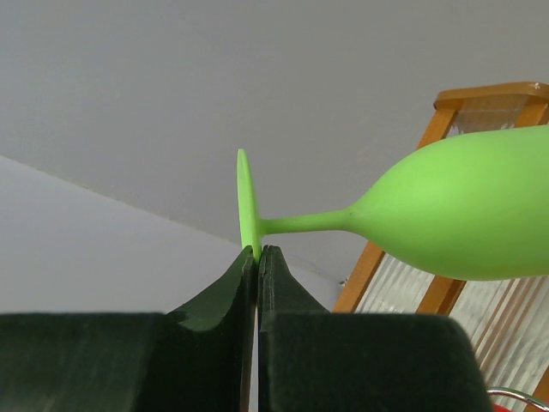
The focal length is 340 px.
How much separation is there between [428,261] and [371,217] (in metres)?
0.04

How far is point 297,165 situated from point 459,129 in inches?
10.10

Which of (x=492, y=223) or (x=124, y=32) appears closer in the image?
(x=492, y=223)

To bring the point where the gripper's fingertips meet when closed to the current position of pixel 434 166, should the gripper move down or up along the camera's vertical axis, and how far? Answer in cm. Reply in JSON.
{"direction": "up", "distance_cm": 3.9}

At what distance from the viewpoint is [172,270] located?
0.57m

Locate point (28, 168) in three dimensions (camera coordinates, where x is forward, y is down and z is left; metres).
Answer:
(0.517, -0.065, 0.387)

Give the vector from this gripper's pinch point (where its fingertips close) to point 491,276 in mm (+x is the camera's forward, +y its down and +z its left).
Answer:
(10, 13, -110)

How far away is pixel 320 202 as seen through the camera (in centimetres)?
60.0

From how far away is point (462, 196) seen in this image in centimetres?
14.8

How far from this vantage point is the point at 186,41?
386 mm

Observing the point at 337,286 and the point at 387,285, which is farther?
the point at 337,286

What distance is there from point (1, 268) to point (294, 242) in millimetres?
475

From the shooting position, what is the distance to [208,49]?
1.291 feet

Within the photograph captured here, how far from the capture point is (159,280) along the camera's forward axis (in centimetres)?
54.8

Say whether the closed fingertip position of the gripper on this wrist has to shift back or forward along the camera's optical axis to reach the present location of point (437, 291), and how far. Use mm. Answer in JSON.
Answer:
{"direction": "forward", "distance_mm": 111}

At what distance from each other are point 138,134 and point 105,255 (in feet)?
0.64

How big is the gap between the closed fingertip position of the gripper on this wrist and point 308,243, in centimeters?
55.5

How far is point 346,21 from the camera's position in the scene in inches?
14.57

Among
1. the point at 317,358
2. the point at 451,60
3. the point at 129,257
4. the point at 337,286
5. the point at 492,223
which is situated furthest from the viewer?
the point at 337,286

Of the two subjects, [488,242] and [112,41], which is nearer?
[488,242]

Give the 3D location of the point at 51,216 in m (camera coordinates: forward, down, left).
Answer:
(0.508, 0.009, 0.344)

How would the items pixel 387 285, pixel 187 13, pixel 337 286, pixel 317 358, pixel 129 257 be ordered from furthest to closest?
pixel 337 286
pixel 129 257
pixel 187 13
pixel 387 285
pixel 317 358

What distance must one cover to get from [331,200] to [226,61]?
0.29m

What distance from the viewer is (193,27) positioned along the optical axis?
0.37 meters

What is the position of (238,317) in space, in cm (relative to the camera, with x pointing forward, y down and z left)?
(7.2, 2.3, 0.8)

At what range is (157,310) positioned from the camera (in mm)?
521

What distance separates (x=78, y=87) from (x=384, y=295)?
442 mm
